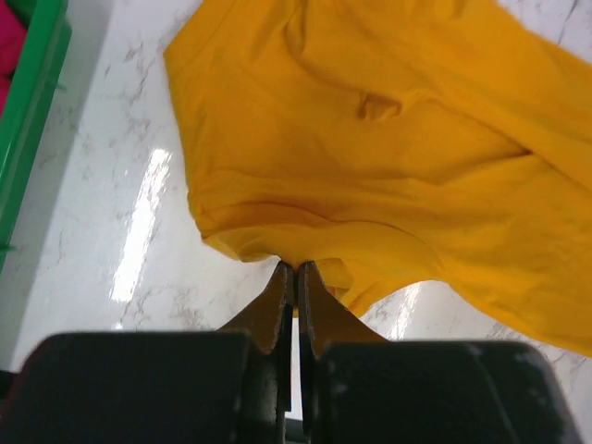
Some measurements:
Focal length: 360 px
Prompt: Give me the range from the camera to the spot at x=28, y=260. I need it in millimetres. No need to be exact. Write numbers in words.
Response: Two hundred eighty-seven millimetres.

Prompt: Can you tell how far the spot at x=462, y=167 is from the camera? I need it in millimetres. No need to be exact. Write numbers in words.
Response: Three hundred forty-one millimetres.

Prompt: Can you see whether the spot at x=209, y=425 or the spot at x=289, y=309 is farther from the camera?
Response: The spot at x=289, y=309.

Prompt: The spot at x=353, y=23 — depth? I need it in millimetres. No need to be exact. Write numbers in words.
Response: Two hundred ninety-four millimetres.

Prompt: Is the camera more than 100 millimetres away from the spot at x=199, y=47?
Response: Yep.

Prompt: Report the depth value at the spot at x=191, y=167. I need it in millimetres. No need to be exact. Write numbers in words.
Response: Two hundred eighty-nine millimetres.

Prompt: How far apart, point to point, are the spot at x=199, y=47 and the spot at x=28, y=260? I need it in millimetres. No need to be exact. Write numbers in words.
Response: Two hundred seventeen millimetres.

